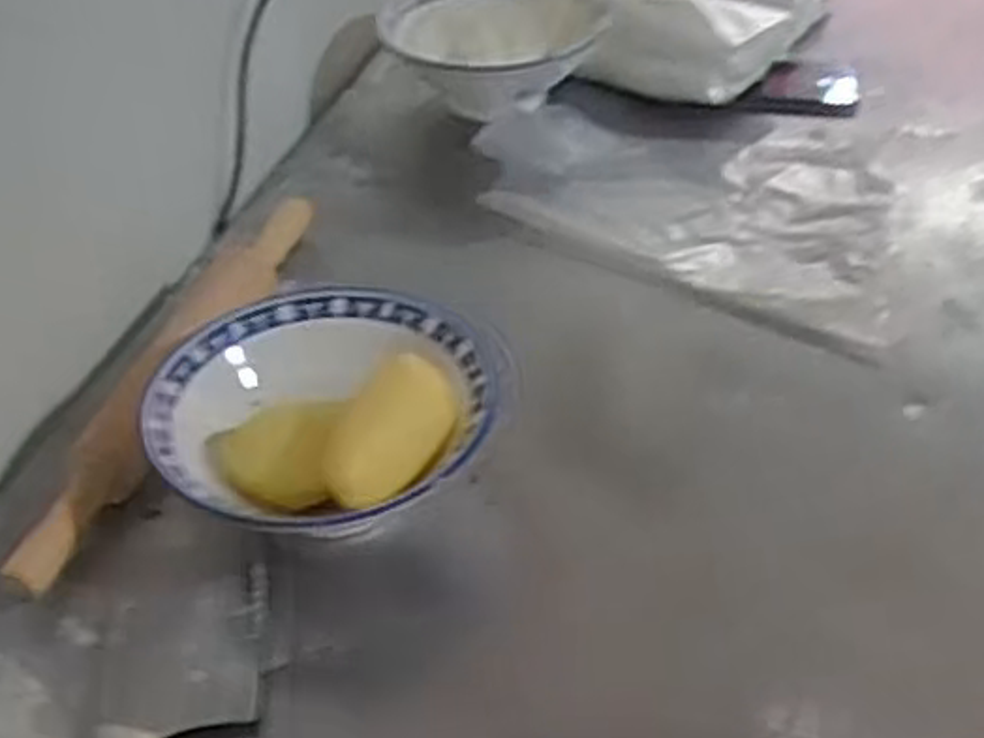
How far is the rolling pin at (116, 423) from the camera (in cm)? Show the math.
Endpoints: (293, 196), (21, 587)
True size ≈ 30.9 cm
Apparent size = √((293 - 21)² + (587 - 196)²) = 476 px
Focal length ≈ 1190 px
Depth = focal length × true size / apparent size = 1190 × 30.9 / 476 = 77.2 cm
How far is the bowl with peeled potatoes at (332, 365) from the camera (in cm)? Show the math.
Endpoints: (139, 416), (498, 416)
True size ≈ 20.3 cm
Apparent size = 498 - 139 = 359 px
Depth = focal length × true size / apparent size = 1190 × 20.3 / 359 = 67.3 cm
